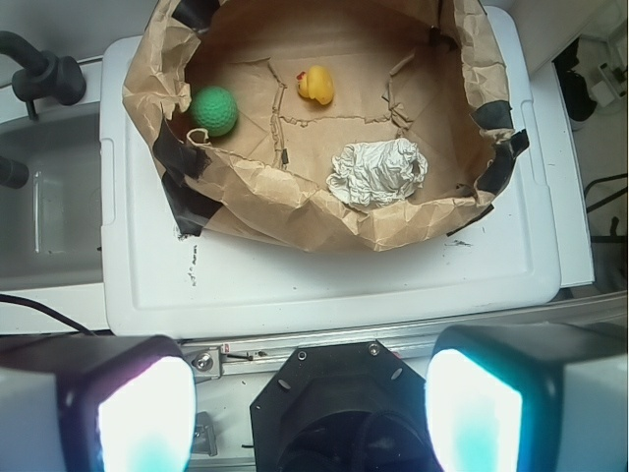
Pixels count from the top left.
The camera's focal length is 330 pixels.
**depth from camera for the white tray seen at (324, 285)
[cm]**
Close to 28.8 centimeters.

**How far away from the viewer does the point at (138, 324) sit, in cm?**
Around 28.7 centimeters.

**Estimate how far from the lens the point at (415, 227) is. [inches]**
Close to 7.8 inches.

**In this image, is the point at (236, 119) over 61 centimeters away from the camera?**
No

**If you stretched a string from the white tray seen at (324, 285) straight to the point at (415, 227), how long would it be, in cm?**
Estimated: 11.2 centimeters.

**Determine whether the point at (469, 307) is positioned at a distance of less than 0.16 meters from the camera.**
No

